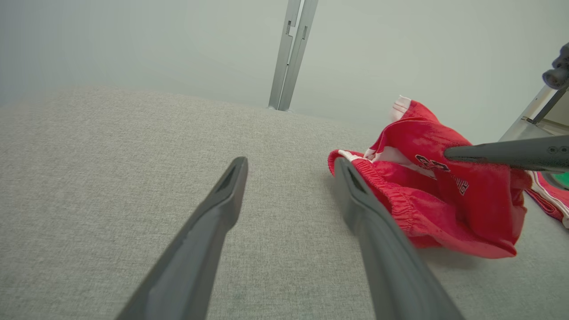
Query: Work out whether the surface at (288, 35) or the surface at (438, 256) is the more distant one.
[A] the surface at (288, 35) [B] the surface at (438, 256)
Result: A
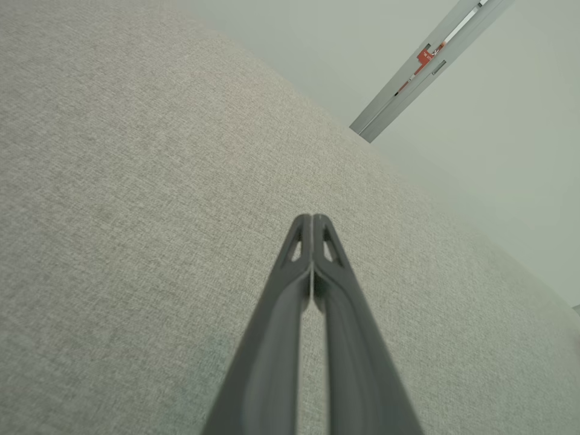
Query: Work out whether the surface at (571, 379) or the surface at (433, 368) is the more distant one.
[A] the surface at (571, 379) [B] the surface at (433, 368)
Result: A
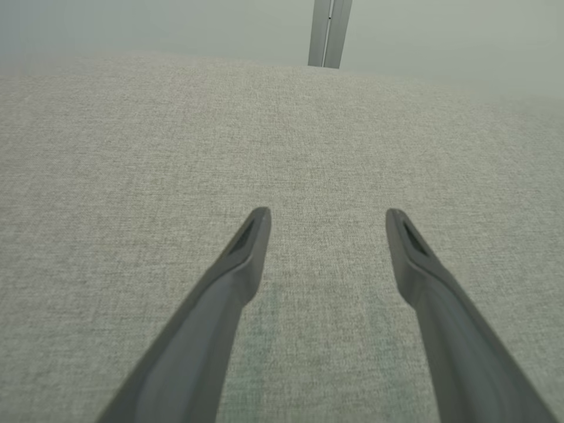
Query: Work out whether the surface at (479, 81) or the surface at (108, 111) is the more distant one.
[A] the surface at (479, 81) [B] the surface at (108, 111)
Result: A
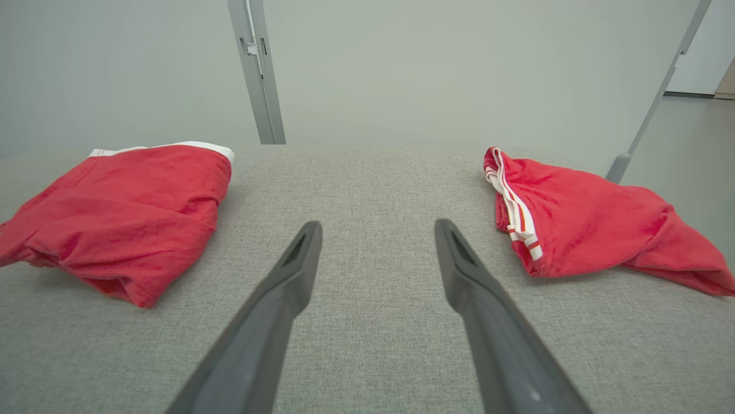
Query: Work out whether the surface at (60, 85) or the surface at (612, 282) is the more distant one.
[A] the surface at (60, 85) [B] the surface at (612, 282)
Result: A
